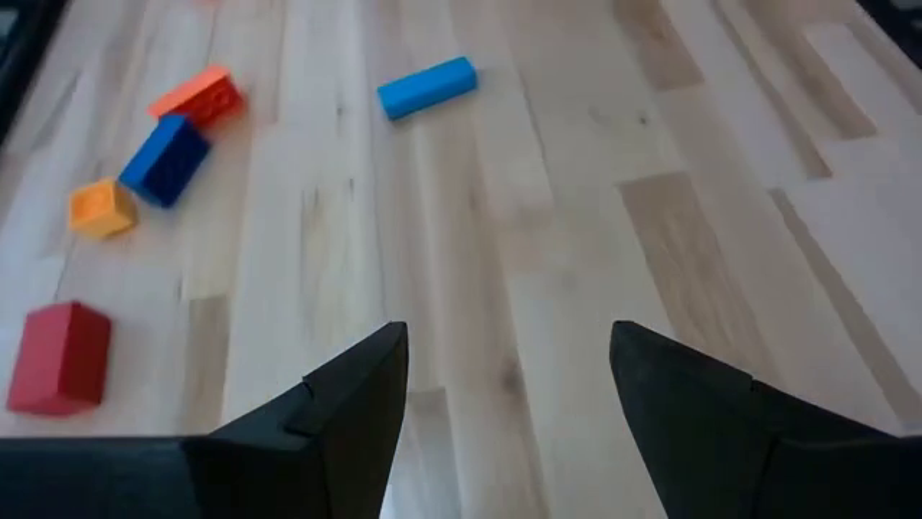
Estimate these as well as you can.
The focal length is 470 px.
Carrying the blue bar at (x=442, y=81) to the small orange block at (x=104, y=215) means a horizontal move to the left in the frame.
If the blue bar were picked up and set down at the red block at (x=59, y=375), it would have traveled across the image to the left.
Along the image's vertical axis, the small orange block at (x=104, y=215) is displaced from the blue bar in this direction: down.
